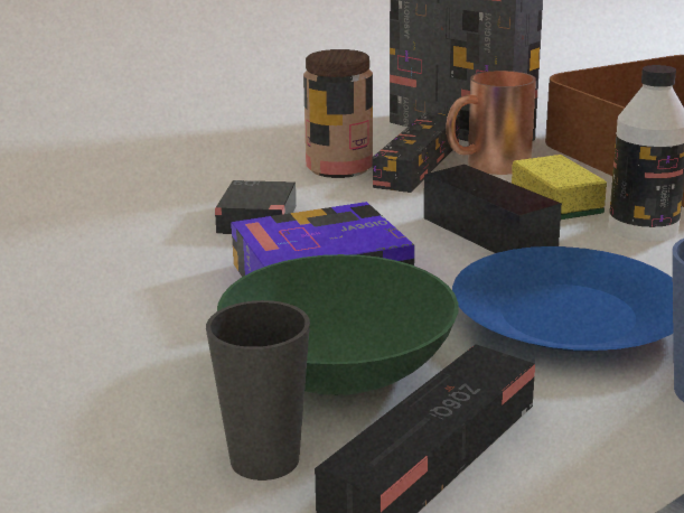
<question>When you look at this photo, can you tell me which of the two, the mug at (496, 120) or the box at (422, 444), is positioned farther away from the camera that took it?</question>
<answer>mug</answer>
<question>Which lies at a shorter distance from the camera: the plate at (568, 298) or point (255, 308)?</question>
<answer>point (255, 308)</answer>
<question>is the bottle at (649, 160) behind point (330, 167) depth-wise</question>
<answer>No</answer>
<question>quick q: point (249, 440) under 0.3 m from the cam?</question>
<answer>No</answer>
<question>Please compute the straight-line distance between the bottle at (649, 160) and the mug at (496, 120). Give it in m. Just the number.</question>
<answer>0.227</answer>
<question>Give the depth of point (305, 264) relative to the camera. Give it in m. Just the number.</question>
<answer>0.868</answer>
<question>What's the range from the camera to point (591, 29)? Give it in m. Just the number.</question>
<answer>1.877</answer>
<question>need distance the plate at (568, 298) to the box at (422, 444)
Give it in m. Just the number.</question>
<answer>0.298</answer>
